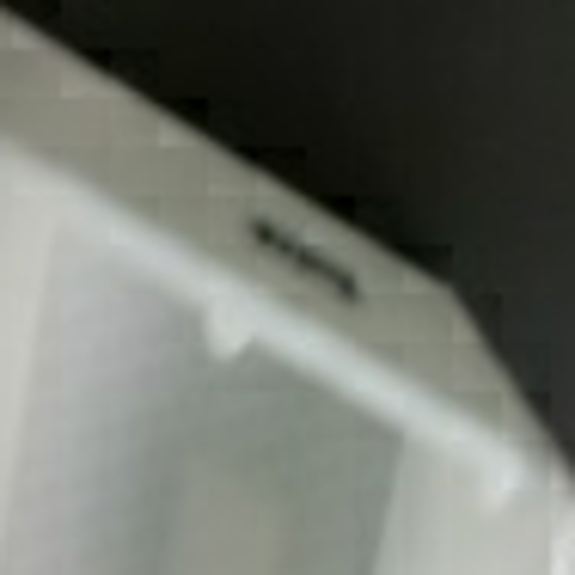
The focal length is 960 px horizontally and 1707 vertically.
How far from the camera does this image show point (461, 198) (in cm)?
24.0

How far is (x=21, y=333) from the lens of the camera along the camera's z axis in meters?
0.21

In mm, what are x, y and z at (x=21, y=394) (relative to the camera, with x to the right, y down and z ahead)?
(-64, 14, 230)

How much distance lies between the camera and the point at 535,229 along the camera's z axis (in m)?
0.24

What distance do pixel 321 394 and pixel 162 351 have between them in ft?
0.13

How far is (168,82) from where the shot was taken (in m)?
0.23

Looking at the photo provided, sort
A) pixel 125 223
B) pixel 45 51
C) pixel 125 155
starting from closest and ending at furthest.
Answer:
1. pixel 125 223
2. pixel 125 155
3. pixel 45 51

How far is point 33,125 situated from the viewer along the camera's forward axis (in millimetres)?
160

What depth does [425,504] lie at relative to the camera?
215mm

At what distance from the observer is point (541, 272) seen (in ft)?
0.80

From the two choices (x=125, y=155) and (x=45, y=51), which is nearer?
(x=125, y=155)

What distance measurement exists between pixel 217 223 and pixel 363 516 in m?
0.09

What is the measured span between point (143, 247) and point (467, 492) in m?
0.08

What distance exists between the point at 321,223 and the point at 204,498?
0.05 meters

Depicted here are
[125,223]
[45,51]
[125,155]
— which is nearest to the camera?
[125,223]

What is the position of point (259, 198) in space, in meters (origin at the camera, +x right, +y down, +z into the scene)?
(-0.006, -0.011, 0.212)

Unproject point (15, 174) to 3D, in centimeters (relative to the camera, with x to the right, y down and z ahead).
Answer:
(-3.9, -0.9, 14.0)

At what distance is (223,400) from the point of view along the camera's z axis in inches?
9.45

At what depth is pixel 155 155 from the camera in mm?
192

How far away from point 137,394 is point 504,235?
0.308 ft

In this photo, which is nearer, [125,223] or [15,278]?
[125,223]

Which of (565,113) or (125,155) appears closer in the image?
(125,155)

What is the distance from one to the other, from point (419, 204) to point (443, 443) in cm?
9.2
